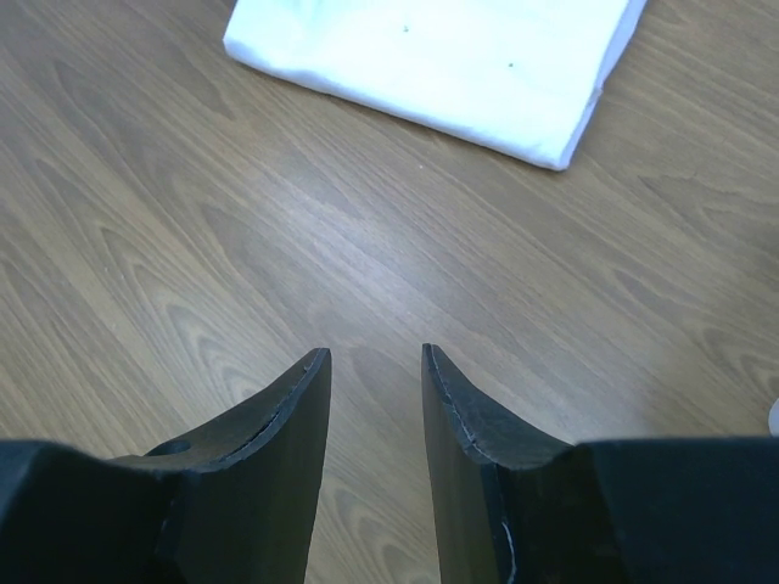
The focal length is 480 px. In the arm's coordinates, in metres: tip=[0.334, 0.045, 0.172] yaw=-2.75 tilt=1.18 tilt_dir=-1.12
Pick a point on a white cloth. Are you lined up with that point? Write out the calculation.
White cloth: at (506, 76)
Spot straight below the gripper: (425, 399)
Offset right in the picture ≈ 0.062 m
Offset up in the picture ≈ 0.194 m
Picture right, in the arm's axes = (cos(yaw), sin(yaw)) = (cos(-2.75), sin(-2.75)) = (-0.924, -0.382)
Picture up, in the arm's axes = (-sin(yaw), cos(yaw)) = (0.382, -0.924)
Move = offset right × picture right + offset up × picture up = 0.062 × (-0.924, -0.382) + 0.194 × (0.382, -0.924) = (0.017, -0.203) m
New position = tip + move = (0.334, 0.045) + (0.017, -0.203) = (0.351, -0.158) m
Length of the move = √(0.017² + (-0.203)²) = 0.204 m
Lined up (within 0.02 m)? 0.204 ≥ 0.02, so no
